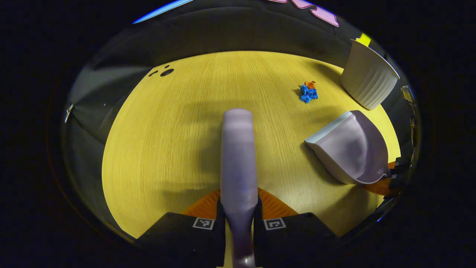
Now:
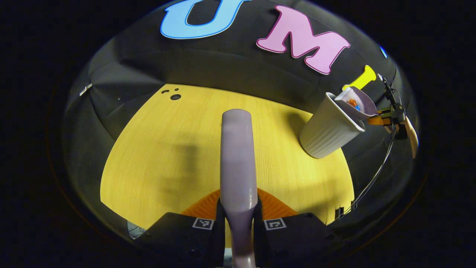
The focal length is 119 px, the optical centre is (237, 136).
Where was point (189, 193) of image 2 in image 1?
hidden
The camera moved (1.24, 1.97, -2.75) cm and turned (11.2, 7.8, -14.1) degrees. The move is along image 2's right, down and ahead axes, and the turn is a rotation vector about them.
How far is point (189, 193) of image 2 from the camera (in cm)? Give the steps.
In image 1: hidden, so can't triangulate
Depth ≈ 26.0 cm
